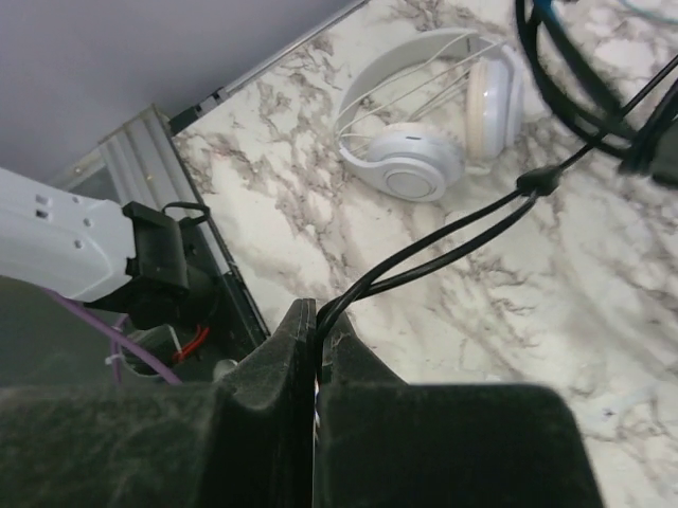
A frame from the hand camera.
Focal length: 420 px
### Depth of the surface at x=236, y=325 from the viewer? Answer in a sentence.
The range from the camera to the surface at x=236, y=325 is 0.424 metres.

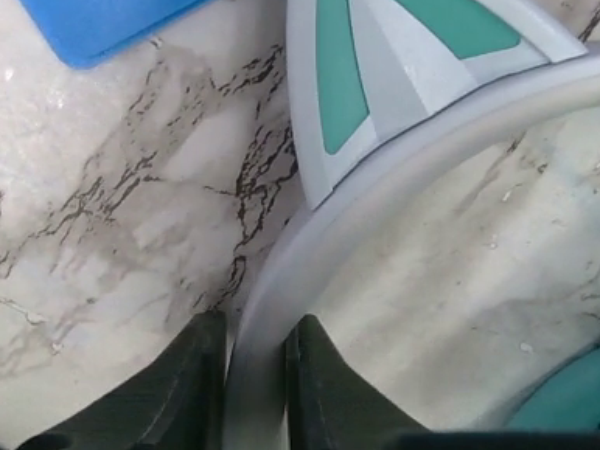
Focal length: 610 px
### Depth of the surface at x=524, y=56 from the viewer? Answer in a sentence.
The range from the camera to the surface at x=524, y=56 is 0.105 metres.

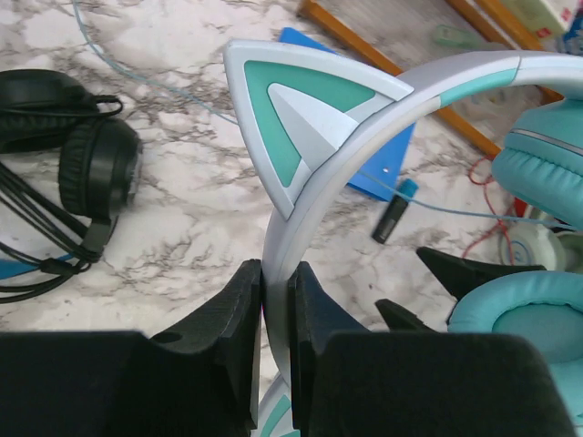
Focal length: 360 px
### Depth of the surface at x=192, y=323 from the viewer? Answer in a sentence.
The range from the camera to the surface at x=192, y=323 is 0.081 metres.

